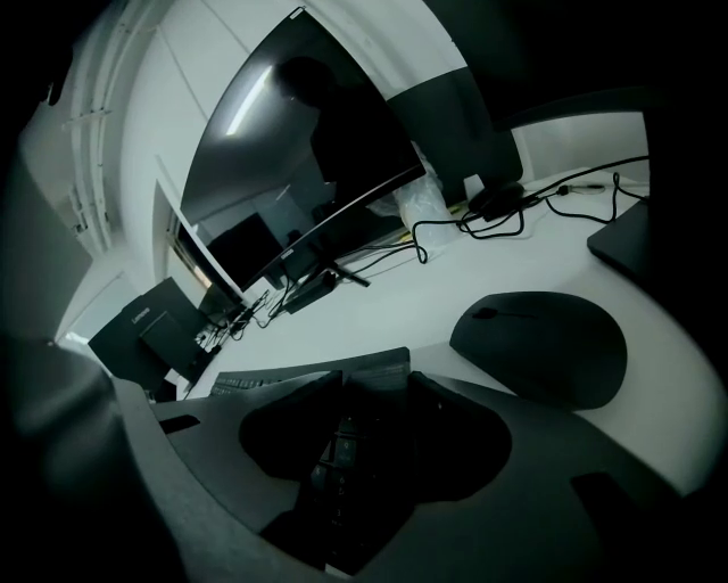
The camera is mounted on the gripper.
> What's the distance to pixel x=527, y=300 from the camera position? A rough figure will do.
About 9 cm
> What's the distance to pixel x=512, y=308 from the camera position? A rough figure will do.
About 9 cm
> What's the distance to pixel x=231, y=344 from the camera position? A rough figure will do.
About 51 cm
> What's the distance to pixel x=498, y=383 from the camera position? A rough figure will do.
About 9 cm
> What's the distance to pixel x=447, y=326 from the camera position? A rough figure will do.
About 14 cm
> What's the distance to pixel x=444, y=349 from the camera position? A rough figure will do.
About 12 cm
